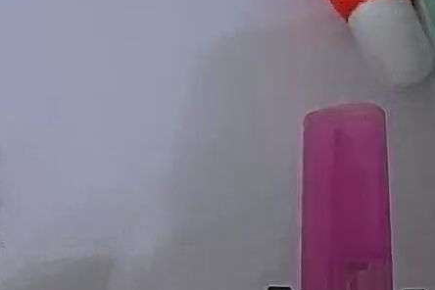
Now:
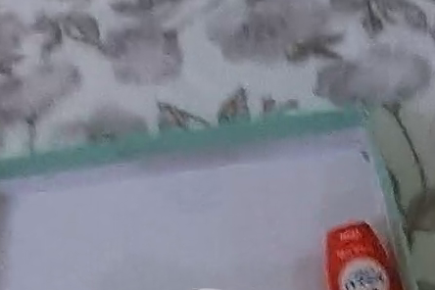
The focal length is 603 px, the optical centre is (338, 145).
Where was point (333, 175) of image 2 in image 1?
out of view
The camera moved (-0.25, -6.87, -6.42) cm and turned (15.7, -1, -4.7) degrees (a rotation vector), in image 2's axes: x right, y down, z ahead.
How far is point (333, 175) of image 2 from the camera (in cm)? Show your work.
In image 1: out of view, so can't triangulate
Depth ≈ 30.1 cm
